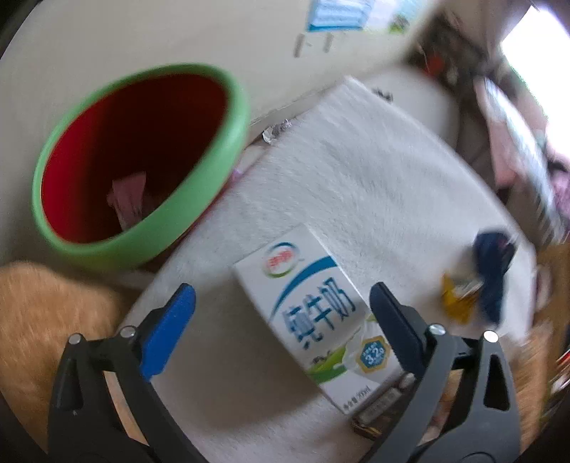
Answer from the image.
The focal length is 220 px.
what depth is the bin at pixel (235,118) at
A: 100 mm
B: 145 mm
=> B
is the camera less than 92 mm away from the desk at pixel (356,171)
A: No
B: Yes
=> A
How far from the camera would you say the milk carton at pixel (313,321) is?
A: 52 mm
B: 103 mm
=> B
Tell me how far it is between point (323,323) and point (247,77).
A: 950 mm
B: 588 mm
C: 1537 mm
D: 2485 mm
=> B
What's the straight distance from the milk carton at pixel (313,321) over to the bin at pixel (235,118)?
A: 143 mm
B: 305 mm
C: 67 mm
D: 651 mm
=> A
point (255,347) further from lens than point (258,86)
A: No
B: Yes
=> A
